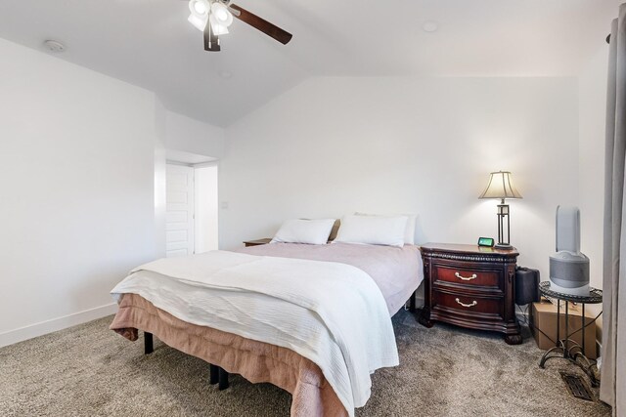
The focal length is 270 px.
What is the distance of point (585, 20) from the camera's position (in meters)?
1.81

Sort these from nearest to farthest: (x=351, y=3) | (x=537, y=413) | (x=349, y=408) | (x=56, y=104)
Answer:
(x=349, y=408), (x=537, y=413), (x=351, y=3), (x=56, y=104)

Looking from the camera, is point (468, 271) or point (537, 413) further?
point (468, 271)

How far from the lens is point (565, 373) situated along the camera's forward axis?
1755mm

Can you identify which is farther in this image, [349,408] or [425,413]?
[425,413]

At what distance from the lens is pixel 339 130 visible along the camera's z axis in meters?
3.54

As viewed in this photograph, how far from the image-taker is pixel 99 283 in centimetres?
284

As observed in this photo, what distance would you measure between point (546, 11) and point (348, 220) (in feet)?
7.22

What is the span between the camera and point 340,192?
350 centimetres

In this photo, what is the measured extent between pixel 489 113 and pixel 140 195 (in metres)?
3.92

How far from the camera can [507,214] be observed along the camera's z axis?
262 cm

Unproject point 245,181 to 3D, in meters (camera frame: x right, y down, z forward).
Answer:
(-1.04, -0.43, 4.28)

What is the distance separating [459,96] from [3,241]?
4.39 m

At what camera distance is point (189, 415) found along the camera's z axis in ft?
4.71

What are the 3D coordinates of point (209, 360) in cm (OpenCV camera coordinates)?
(-56, 83, 149)

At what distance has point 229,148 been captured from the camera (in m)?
4.45

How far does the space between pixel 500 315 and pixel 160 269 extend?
2597mm

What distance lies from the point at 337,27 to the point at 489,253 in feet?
7.51

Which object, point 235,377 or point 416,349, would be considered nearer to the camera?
point 235,377

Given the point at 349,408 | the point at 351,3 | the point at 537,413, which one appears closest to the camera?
the point at 349,408

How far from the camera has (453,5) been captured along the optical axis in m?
1.86

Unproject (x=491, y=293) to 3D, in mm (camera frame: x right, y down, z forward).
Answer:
(1483, 707, 2283)

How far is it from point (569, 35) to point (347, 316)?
8.32ft
